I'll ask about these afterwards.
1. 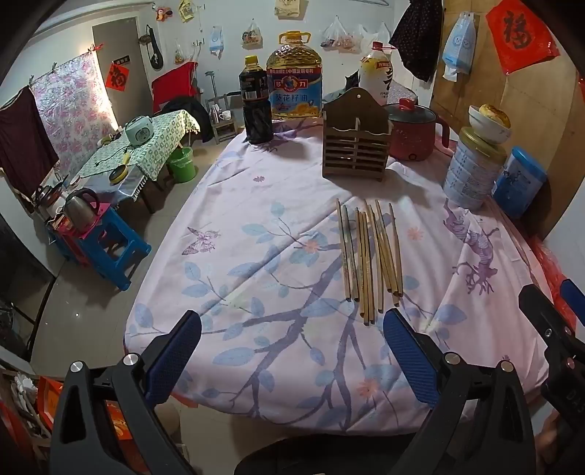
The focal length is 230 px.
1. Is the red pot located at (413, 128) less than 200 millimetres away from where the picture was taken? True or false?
false
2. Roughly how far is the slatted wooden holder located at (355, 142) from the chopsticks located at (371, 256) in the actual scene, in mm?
about 233 millimetres
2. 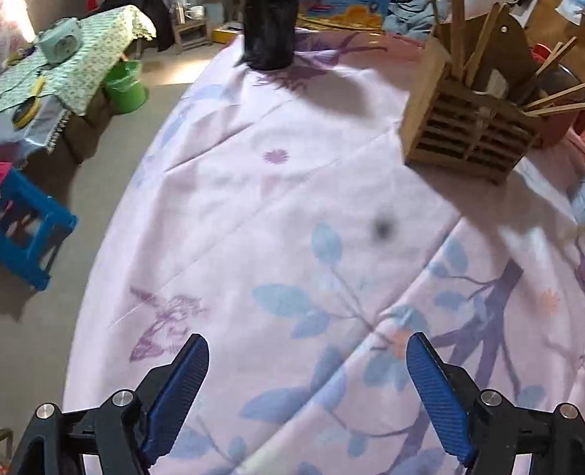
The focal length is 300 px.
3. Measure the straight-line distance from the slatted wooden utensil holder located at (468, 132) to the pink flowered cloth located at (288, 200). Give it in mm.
about 204 millimetres
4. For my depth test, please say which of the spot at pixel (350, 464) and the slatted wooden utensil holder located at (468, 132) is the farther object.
the slatted wooden utensil holder located at (468, 132)
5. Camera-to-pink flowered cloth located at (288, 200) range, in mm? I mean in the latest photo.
about 284 millimetres
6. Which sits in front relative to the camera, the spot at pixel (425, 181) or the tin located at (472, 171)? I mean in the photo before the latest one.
the tin located at (472, 171)
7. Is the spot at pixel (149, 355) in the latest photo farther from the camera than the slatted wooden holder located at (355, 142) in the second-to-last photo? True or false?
false
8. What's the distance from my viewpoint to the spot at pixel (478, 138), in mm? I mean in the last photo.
about 263 millimetres
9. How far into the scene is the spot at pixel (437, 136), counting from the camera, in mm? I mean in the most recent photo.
about 276 millimetres
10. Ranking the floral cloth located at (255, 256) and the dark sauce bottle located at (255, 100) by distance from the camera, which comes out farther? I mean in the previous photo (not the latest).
the dark sauce bottle
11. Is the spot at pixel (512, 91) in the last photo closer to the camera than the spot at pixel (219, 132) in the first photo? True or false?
true
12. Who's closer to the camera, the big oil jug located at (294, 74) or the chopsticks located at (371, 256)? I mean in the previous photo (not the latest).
the chopsticks
